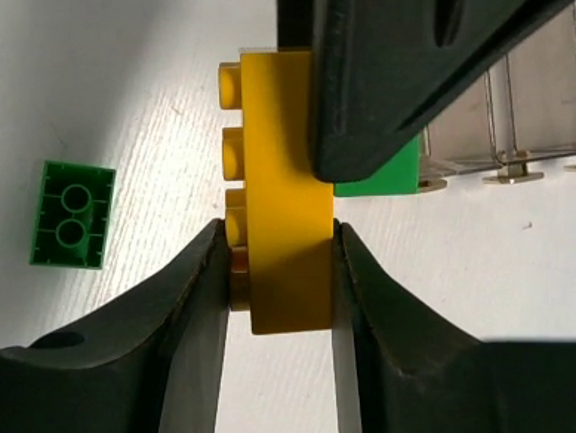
Input: Give your best guess for how wide the green brick near (71,230) is. Answer in cm. Spell it out.
Output: three centimetres
Input: What is the distance between the camera and the yellow lego in cm? Spell it out.
Output: twelve centimetres
Input: Next: overall length of the green brick near (71,230). Answer in cm. Spell it out.
Output: five centimetres
